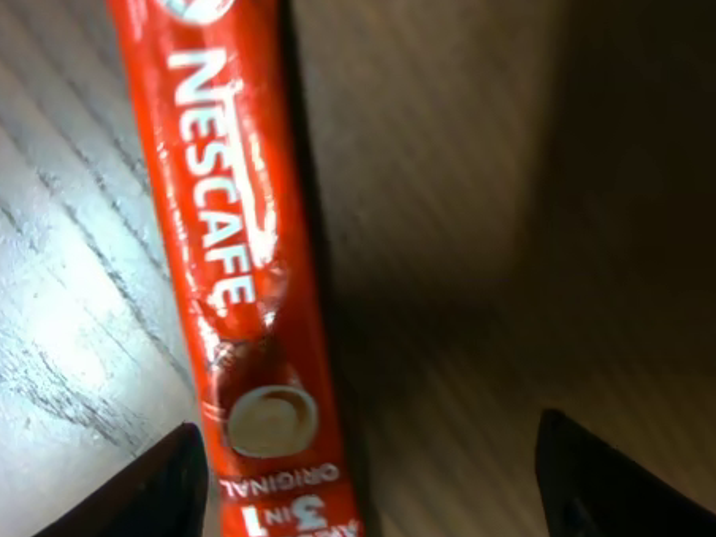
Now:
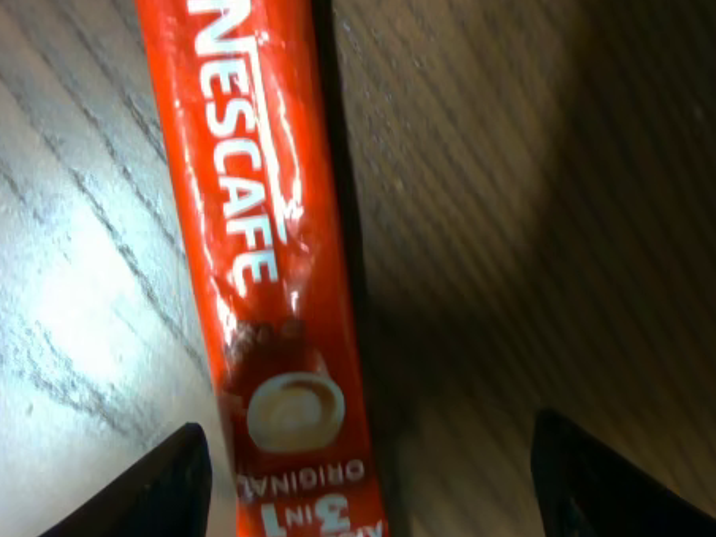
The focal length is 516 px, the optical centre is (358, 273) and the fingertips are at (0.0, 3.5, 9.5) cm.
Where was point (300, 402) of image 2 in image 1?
[276, 411]
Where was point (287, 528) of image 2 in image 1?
[267, 527]
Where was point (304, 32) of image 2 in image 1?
[274, 79]
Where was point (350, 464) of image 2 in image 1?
[324, 467]
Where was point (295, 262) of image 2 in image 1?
[269, 286]
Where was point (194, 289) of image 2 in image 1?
[178, 309]
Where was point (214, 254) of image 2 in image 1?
[196, 279]
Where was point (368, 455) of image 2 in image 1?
[341, 458]
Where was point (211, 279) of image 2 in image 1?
[194, 301]
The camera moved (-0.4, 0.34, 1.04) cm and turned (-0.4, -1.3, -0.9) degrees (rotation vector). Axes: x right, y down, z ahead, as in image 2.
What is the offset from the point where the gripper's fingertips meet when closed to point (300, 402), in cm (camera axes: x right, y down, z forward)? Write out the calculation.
Same point in image 1: (276, 411)
Lens distortion: small
Corrected for the turn = (276, 411) rotated by (0.4, 1.3, 0.9) degrees = (286, 405)
Disparity in x = 286 - 300 = -14 px
Pixels from centre = 286 - 358 = -72 px
Depth = (focal length * move right - pixels from centre * move ahead) / disparity = (516 * (-0.4) - (-72) * 1.04) / (-14) = (-206.4 - (-74.88)) / (-14) = -131.52 / (-14) = 9.4 cm
Right of the camera = (x - centre x) * depth / focal length = (300 - 358) * 9.4 / 516 = -1.1 cm
Down from the camera = (y - centre y) * depth / focal length = (402 - 273) * 9.4 / 516 = 2.4 cm
Offset = (right, down, depth) - fingertips = (-1.1, 2.4, 9.4) - (0.0, 3.5, 9.5) = (-1.1, -1.1, -0.1) cm
Would the fingertips close on that exact spot? maybe
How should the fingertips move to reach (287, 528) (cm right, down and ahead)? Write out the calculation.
Same point in image 1: (267, 527)
Lens distortion: small
Corrected for the turn = (267, 527) rotated by (0.4, 1.3, 0.9) degrees = (275, 520)
Disparity in x = 275 - 287 = -12 px
Pixels from centre = 275 - 358 = -83 px
Depth = (focal length * move right - pixels from centre * move ahead) / disparity = (516 * (-0.4) - (-83) * 1.04) / (-12) = (-206.4 - (-86.32)) / (-12) = -120.08 / (-12) = 10.0 cm
Right of the camera = (x - centre x) * depth / focal length = (287 - 358) * 10.0 / 516 = -1.4 cm
Down from the camera = (y - centre y) * depth / focal length = (528 - 273) * 10.0 / 516 = 4.9 cm
Offset = (right, down, depth) - fingertips = (-1.4, 4.9, 10.0) - (0.0, 3.5, 9.5) = (-1.4, 1.4, 0.5) cm
Would the fingertips close on that exact spot? maybe
